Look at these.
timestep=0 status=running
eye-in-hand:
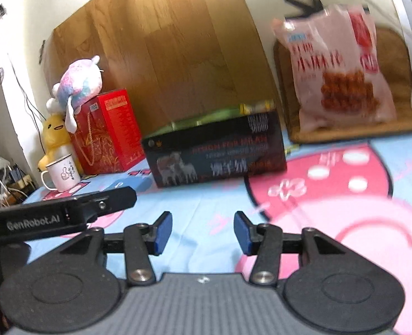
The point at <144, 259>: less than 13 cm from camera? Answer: yes
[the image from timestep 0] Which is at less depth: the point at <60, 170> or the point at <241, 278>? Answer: The point at <241, 278> is closer.
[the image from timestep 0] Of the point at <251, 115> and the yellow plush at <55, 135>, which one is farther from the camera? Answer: It's the yellow plush at <55, 135>.
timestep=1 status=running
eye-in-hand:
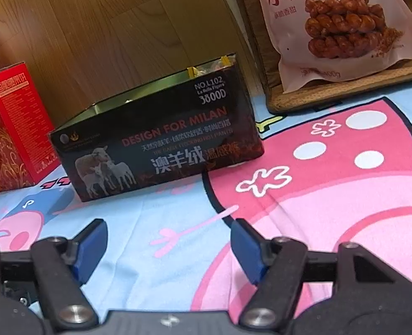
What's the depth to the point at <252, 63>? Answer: The point at <252, 63> sits about 47.5 cm away.
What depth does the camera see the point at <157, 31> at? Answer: The point at <157, 31> sits about 45.4 cm away.
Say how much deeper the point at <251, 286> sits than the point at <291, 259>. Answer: The point at <251, 286> sits 6.7 cm further back.
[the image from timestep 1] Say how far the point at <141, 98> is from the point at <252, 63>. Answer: Best guess: 26.7 cm.
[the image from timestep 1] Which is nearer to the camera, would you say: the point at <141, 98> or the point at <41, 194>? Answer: The point at <141, 98> is closer.
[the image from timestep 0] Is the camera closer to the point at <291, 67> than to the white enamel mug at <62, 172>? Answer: yes
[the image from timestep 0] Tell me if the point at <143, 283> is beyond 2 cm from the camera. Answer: yes
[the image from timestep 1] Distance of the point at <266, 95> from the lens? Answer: That's 42.9 cm.
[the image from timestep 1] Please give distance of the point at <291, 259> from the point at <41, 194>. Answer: roughly 40.8 cm
